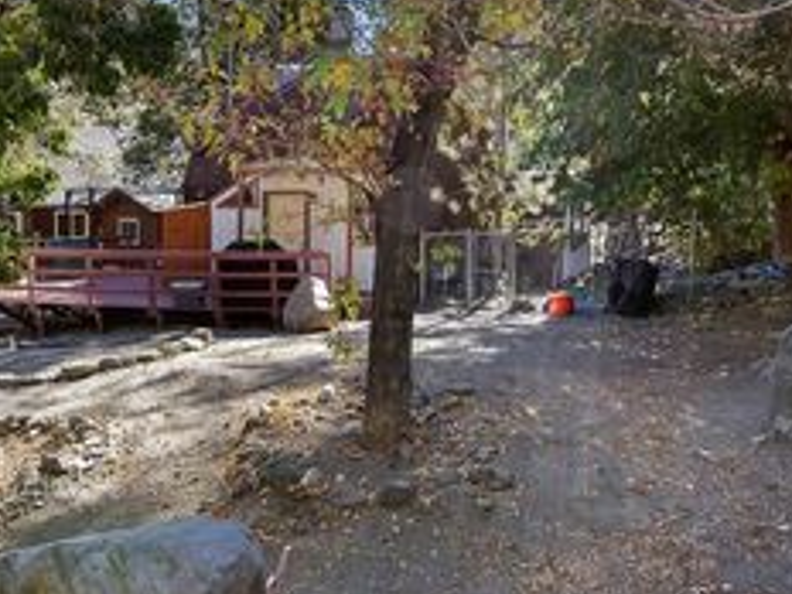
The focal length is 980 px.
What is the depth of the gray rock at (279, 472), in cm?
551.4
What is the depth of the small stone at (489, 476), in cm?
525.4
